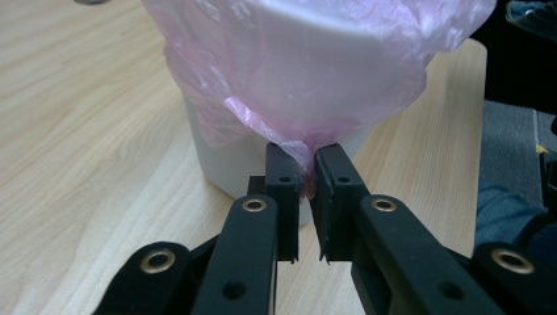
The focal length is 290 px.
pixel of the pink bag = 289,92
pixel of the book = Book not visible.
